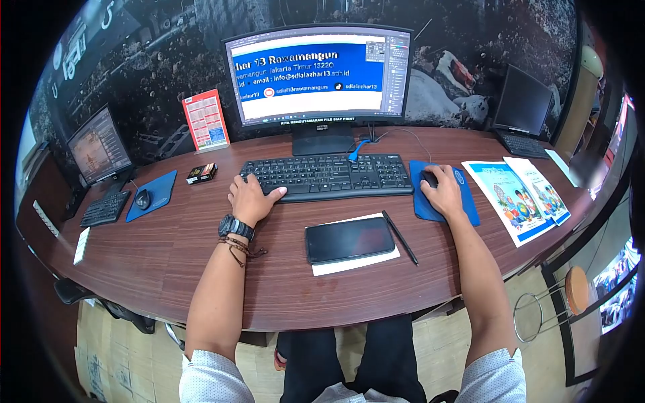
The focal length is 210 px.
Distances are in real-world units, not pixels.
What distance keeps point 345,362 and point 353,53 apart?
3.981ft

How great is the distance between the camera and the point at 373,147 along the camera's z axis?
1.954 ft

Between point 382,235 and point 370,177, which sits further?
point 370,177

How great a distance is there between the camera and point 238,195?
15.32 inches

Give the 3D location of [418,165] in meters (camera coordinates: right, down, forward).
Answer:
(0.243, -0.104, 0.536)

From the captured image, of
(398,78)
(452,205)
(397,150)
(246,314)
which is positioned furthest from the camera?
(397,150)

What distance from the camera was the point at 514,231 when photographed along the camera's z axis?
0.372 m

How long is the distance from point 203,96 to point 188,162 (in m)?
0.243

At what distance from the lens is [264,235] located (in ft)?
1.329

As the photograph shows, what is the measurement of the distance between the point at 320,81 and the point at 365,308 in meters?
0.535

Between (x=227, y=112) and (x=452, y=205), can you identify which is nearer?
(x=452, y=205)

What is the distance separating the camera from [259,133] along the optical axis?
0.690 metres

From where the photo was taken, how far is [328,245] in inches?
14.62

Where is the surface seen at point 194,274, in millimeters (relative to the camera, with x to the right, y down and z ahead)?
(-284, 148, 340)

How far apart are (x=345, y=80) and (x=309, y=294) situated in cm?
51.7

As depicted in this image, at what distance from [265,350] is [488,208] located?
1115mm

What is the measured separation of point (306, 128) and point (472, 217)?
0.588 m

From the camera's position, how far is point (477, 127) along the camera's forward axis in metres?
0.770

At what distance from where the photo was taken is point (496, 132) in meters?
0.678

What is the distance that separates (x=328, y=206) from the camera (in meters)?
0.446

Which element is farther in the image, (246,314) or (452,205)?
(452,205)

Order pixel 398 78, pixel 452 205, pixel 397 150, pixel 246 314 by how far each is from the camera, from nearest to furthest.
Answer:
pixel 246 314
pixel 452 205
pixel 398 78
pixel 397 150

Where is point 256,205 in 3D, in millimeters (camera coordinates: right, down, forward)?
(-140, 6, 368)
